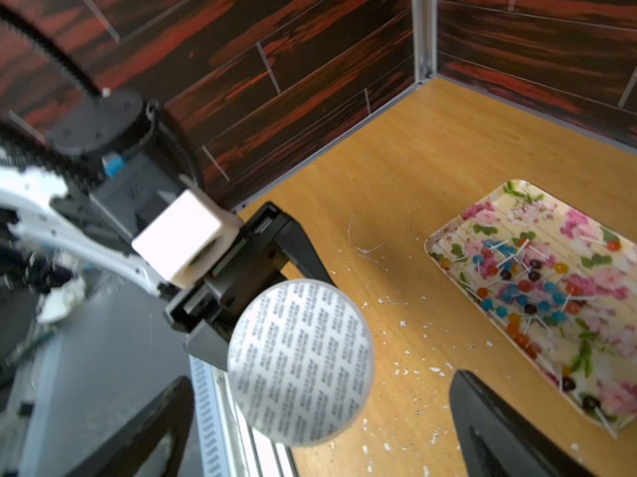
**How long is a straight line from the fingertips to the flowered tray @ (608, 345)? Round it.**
Approximately 0.43 metres

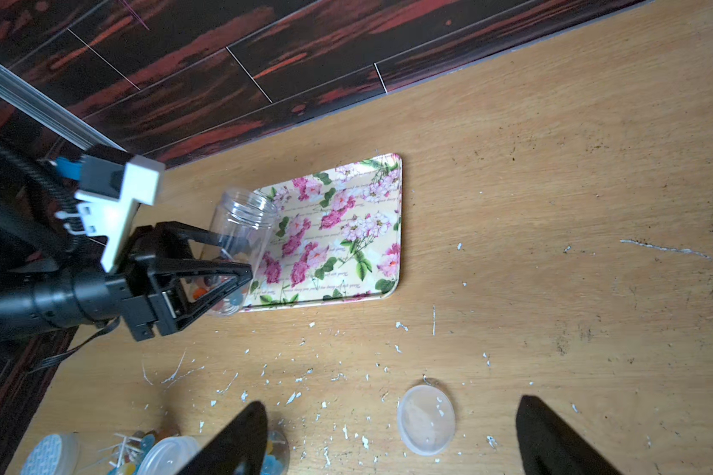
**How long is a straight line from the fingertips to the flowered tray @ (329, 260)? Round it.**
Approximately 0.31 metres

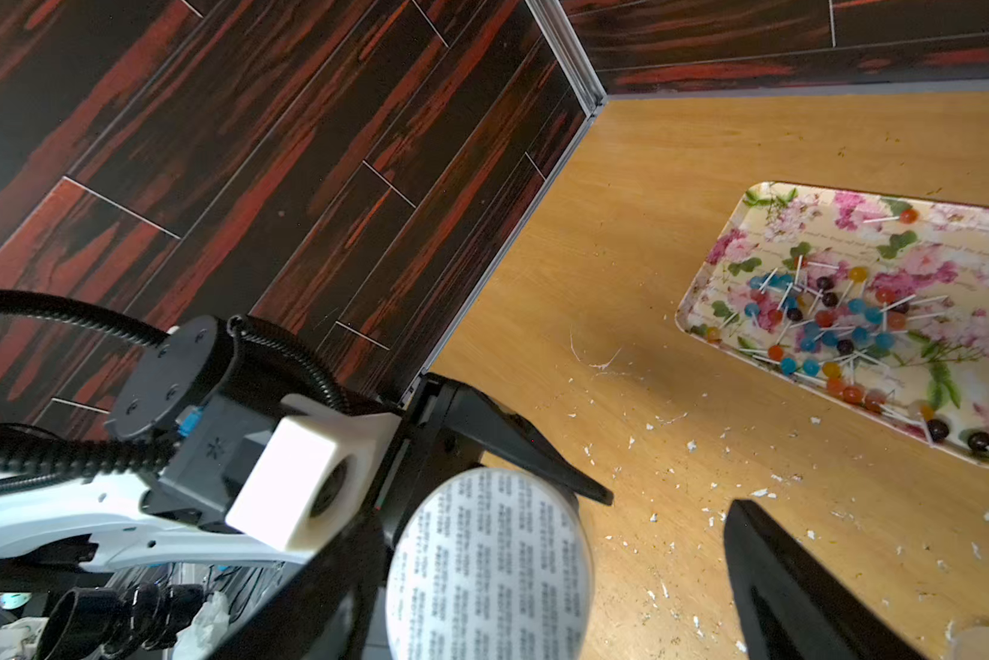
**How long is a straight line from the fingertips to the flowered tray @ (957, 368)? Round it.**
Approximately 0.42 metres

